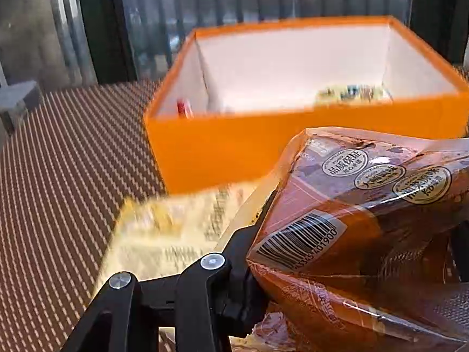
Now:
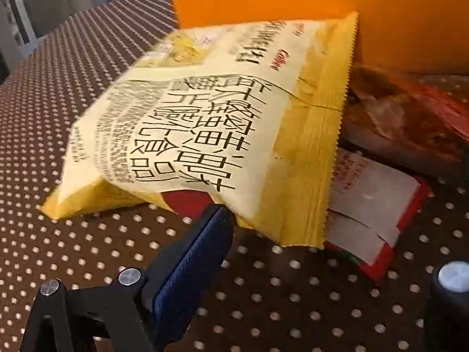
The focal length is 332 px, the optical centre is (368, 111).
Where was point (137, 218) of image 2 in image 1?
hidden
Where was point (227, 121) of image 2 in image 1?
hidden
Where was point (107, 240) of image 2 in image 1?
hidden
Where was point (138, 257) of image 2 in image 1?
hidden
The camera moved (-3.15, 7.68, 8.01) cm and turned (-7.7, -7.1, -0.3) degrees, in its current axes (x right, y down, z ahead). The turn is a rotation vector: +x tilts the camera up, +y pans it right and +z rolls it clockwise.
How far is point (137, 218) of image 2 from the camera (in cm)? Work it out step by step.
In image 1: hidden, so can't triangulate
Depth by eye ≈ 14.5 cm
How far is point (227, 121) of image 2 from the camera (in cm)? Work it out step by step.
In image 1: hidden, so can't triangulate
Depth by eye ≈ 11.7 cm
